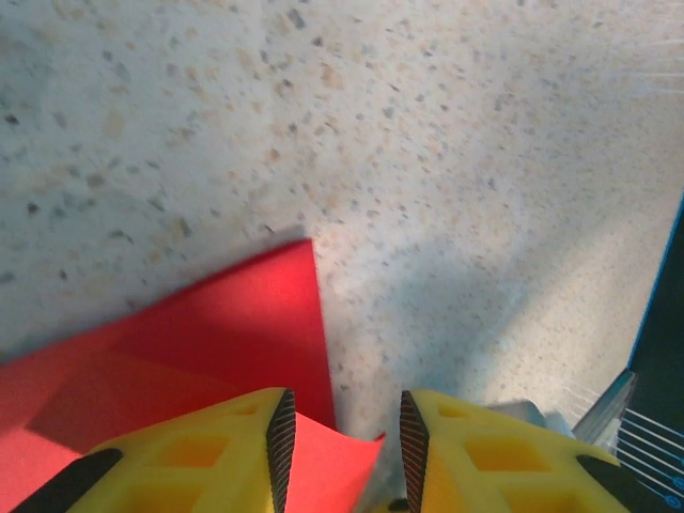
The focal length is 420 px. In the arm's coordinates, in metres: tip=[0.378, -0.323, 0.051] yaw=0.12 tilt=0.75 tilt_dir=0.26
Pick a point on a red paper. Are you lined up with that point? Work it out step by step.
Red paper: pixel (333, 466)
Spot straight below the gripper: (262, 342)
Gap right in the image ~ 0.027 m
Gap up in the image ~ -0.069 m
Image right, in the arm's axes = (cos(yaw), sin(yaw)) = (cos(0.12), sin(0.12)) = (0.993, 0.120)
Image up, in the arm's axes = (-sin(yaw), cos(yaw)) = (-0.120, 0.993)
Move = gap right * image right + gap up * image up = 0.027 * (0.993, 0.120) + (-0.069) * (-0.120, 0.993) = (0.035, -0.065) m
Target = tip + move = (0.378, -0.323) + (0.035, -0.065) = (0.413, -0.388) m
Distance to move = sqrt(0.035**2 + (-0.065)**2) = 0.074 m
Lined up (within 0.02 m)? 0.074 >= 0.02, so no
